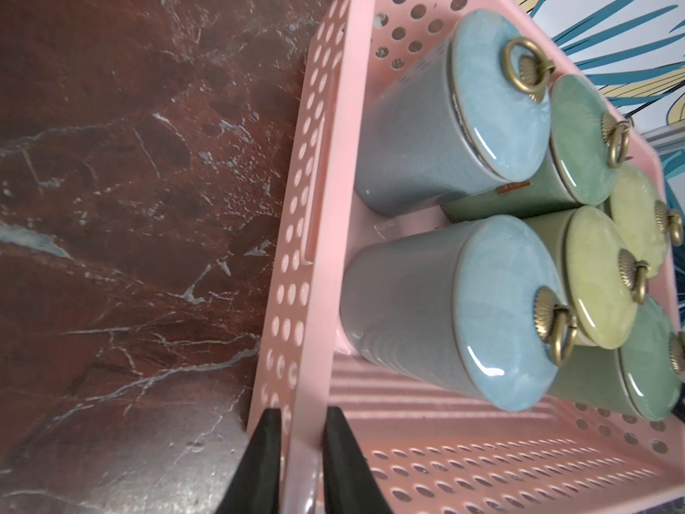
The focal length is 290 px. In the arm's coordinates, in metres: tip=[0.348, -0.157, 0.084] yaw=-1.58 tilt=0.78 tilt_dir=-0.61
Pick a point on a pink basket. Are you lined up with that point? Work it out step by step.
Pink basket: pixel (457, 455)
Where the gripper would land if lowered vertically: (301, 418)
Error right in the image ≈ 0.121 m
Error up in the image ≈ -0.050 m
Image right, in the arm's axes = (cos(yaw), sin(yaw)) = (cos(-1.58), sin(-1.58)) = (-0.009, -1.000)
Image up, in the arm's axes = (-sin(yaw), cos(yaw)) = (1.000, -0.009)
Move = error right × image right + error up × image up = 0.121 × (-0.009, -1.000) + (-0.050) × (1.000, -0.009) = (-0.051, -0.121) m
Target = tip + move = (0.348, -0.157) + (-0.051, -0.121) = (0.297, -0.278) m
Length of the move = √((-0.051)² + (-0.121)²) = 0.131 m
Lined up (within 0.02 m)? 0.131 ≥ 0.02, so no
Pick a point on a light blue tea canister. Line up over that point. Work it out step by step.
Light blue tea canister: pixel (454, 134)
Where the gripper would land if lowered vertically: (301, 418)
Error right in the image ≈ 0.066 m
Error up in the image ≈ 0.103 m
Image right, in the arm's axes = (cos(yaw), sin(yaw)) = (cos(-1.58), sin(-1.58)) = (-0.009, -1.000)
Image up, in the arm's axes = (-sin(yaw), cos(yaw)) = (1.000, -0.009)
Move = error right × image right + error up × image up = 0.066 × (-0.009, -1.000) + 0.103 × (1.000, -0.009) = (0.102, -0.067) m
Target = tip + move = (0.348, -0.157) + (0.102, -0.067) = (0.450, -0.224) m
Length of the move = √(0.102² + (-0.067)²) = 0.122 m
Lined up before moving (within 0.02 m)? 0.122 ≥ 0.02, so no
